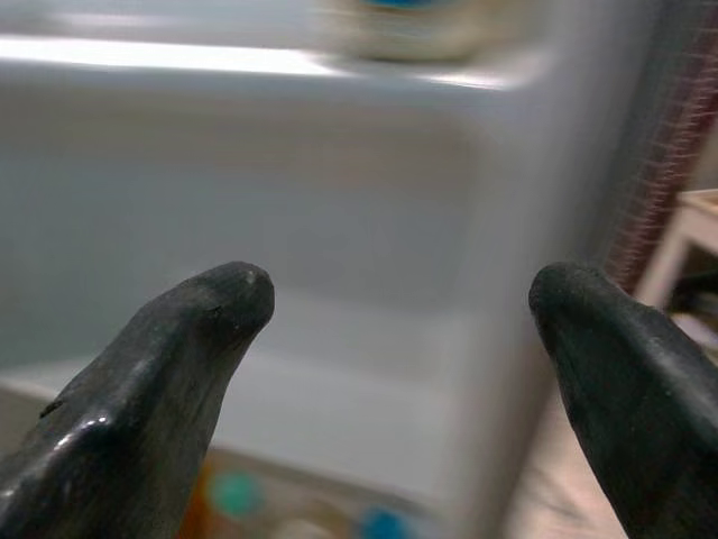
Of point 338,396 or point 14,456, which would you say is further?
point 338,396

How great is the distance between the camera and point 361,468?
0.25 metres

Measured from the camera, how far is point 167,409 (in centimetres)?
6.4

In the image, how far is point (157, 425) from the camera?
6.2 cm

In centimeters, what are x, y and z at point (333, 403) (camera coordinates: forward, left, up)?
(27.8, 1.3, -8.7)

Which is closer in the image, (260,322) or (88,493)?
(88,493)

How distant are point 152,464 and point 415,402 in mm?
227

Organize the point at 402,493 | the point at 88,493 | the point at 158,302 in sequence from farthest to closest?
1. the point at 402,493
2. the point at 158,302
3. the point at 88,493

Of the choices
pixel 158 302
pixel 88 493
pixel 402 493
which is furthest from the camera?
pixel 402 493

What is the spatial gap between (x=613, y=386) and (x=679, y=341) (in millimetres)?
12

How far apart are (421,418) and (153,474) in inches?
8.91

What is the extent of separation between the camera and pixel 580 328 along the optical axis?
0.08 meters

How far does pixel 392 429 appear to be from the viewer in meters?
0.27

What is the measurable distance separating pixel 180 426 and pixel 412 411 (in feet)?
0.73

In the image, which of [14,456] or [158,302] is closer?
[14,456]

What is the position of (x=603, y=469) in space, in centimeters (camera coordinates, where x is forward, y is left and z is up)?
(7.4, -4.2, -3.5)

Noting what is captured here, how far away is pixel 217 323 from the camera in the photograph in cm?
7.8

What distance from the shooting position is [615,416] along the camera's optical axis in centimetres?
7.2

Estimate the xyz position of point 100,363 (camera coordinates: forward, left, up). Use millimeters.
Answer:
(64, 36, -14)

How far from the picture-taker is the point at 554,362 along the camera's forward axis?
93mm

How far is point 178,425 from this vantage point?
0.220 feet

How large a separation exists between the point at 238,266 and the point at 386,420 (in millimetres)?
202

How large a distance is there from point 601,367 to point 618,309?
1.0cm
